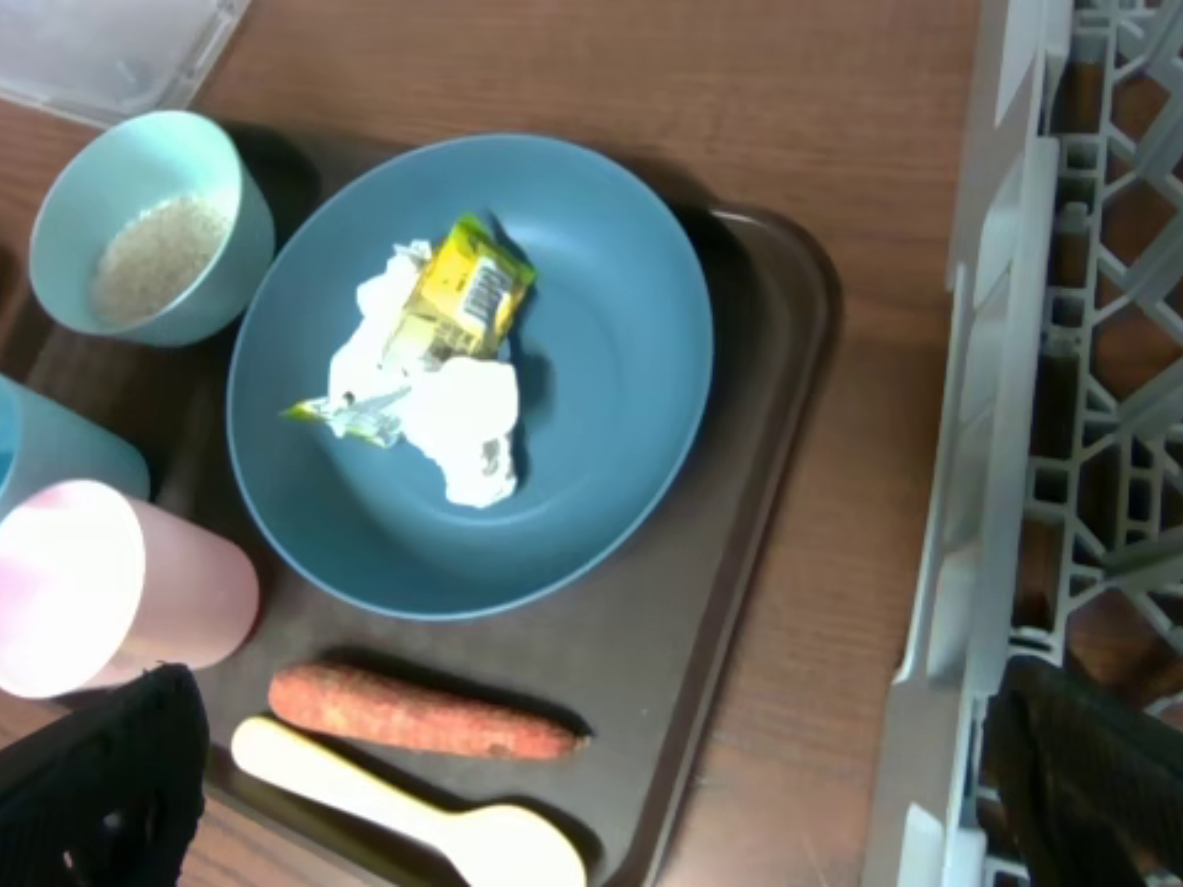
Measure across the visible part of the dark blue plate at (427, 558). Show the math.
Physical span ≈ 20.0 cm
Opposite edges: (287, 558), (651, 194)
Span in the image = sqrt((651 - 287)^2 + (558 - 194)^2) = 515 px
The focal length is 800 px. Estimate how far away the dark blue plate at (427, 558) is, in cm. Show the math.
Depth = focal length * physical span / span in the image = 800 * 20.0 / 515 = 31.1 cm
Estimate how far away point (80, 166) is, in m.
0.404
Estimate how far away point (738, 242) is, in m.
0.346
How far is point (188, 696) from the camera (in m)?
0.093
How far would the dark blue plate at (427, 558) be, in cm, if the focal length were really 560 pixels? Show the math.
Depth = focal length * physical span / span in the image = 560 * 20.0 / 515 = 21.7 cm
